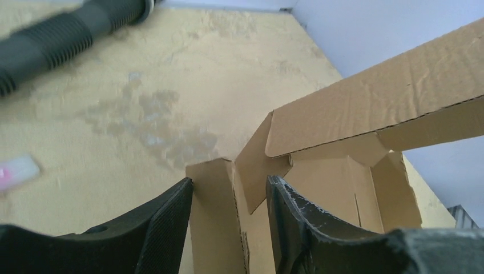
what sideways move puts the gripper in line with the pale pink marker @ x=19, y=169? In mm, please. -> Close to 191 mm to the left.
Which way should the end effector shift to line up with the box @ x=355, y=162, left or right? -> Right.
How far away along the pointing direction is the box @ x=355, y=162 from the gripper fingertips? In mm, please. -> 156 mm from the fingertips.
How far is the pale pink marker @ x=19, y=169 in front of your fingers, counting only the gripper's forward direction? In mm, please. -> Close to 42 mm.
